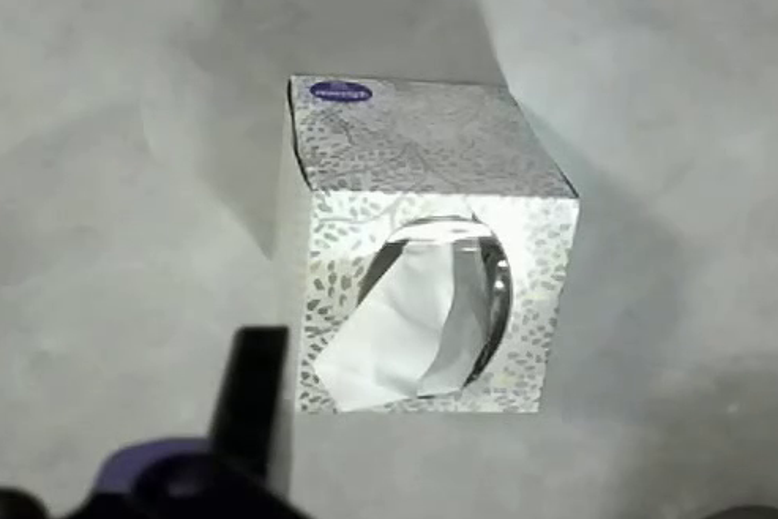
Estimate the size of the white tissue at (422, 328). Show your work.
True size ≈ 8.0 cm
Edges: (360, 409), (478, 257)
Apparent size = √((478 − 360)² + (409 − 257)²) = 192 px
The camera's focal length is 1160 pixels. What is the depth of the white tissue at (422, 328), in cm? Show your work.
Depth = focal length × true size / apparent size = 1160 × 8.0 / 192 = 48.3 cm
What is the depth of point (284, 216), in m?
0.57
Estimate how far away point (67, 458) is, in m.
0.66
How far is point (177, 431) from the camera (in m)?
0.66
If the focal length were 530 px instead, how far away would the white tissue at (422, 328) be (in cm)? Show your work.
Depth = focal length × true size / apparent size = 530 × 8.0 / 192 = 22.1 cm
